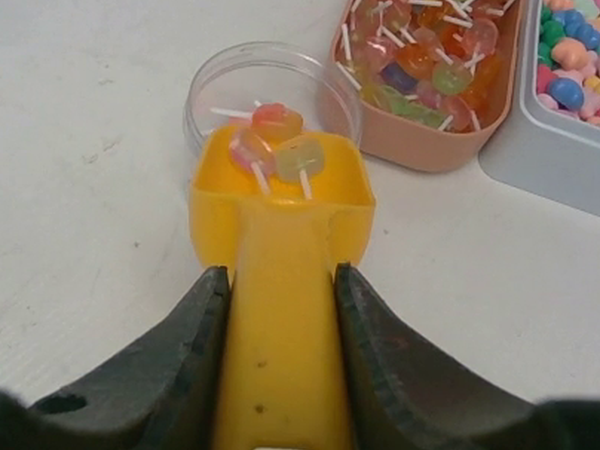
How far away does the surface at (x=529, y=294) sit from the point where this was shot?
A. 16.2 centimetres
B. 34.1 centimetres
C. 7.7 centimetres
B. 34.1 centimetres

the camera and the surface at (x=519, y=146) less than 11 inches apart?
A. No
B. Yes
A. No

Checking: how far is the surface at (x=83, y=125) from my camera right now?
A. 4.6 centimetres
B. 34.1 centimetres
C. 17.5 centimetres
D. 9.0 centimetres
B. 34.1 centimetres

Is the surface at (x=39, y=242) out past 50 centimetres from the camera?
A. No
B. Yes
A. No

